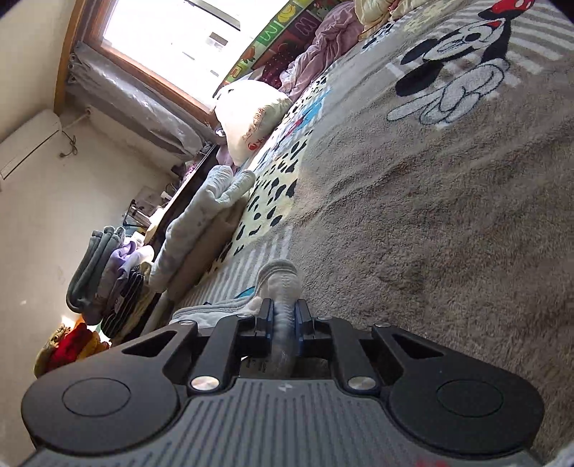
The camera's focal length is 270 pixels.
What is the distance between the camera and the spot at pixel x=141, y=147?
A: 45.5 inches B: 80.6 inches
B
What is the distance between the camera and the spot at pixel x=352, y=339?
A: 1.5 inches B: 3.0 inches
B
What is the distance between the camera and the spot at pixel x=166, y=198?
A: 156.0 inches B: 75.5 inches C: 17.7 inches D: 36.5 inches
B
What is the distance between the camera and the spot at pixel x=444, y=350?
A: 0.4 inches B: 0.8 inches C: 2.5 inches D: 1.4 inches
C
